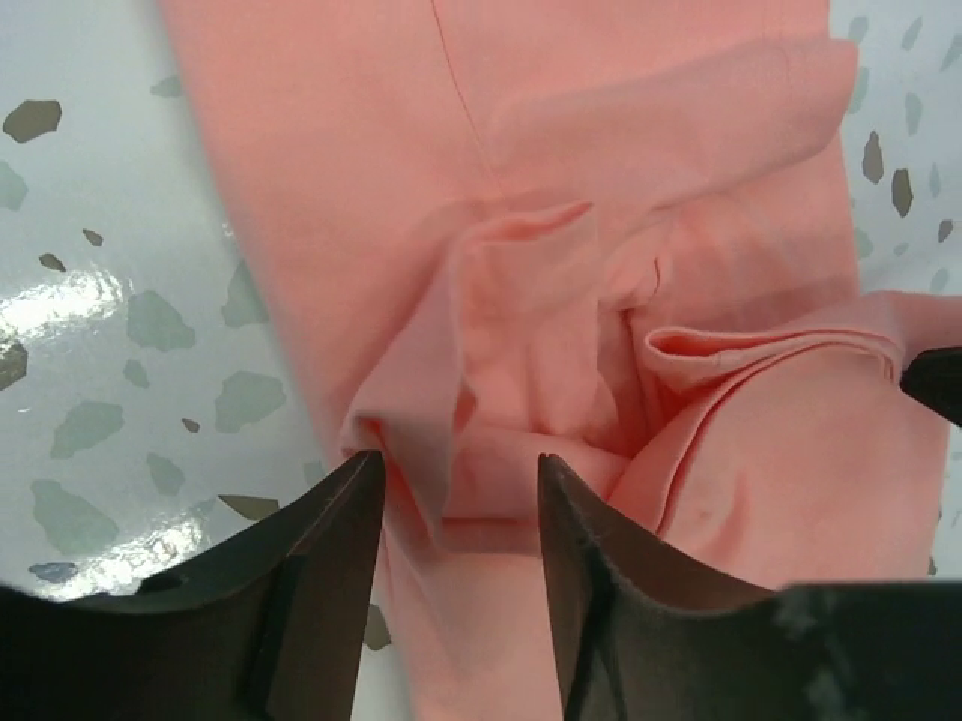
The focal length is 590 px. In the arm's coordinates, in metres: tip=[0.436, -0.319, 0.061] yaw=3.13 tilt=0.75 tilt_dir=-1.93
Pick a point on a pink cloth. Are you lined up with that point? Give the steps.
Pink cloth: at (538, 226)
Going straight down, the gripper lands at: (448, 451)
Gap right in the image ≈ 0.031 m
Gap up in the image ≈ 0.061 m
Image right, in the arm's axes = (cos(yaw), sin(yaw)) = (cos(3.13), sin(3.13)) = (-1.000, 0.012)
Image up, in the arm's axes = (-sin(yaw), cos(yaw)) = (-0.012, -1.000)
Move = gap right * image right + gap up * image up = 0.031 * (-1.000, 0.012) + 0.061 * (-0.012, -1.000) = (-0.032, -0.061) m
Target = tip + move = (0.436, -0.319) + (-0.032, -0.061) = (0.404, -0.380) m
Distance to move = sqrt((-0.032)^2 + (-0.061)^2) = 0.069 m
Lined up (within 0.02 m)? 0.069 >= 0.02, so no
